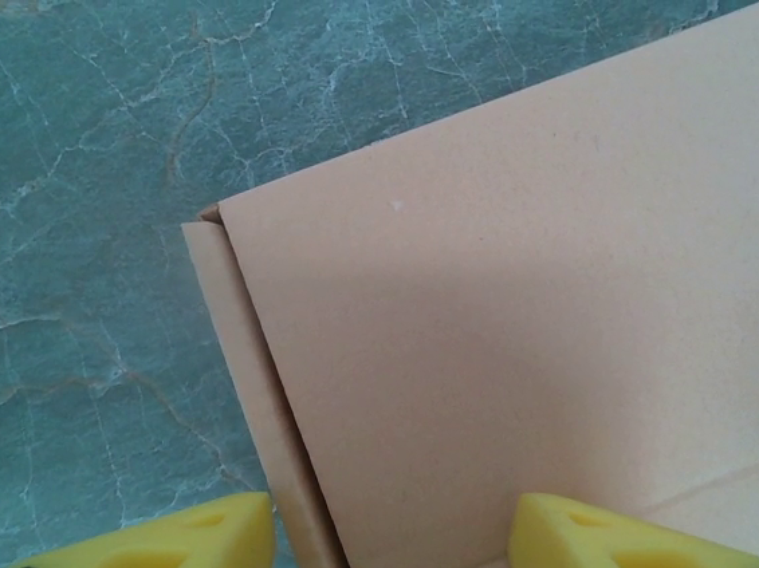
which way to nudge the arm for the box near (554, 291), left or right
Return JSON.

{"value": "right"}

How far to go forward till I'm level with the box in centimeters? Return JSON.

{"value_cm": 1.7}

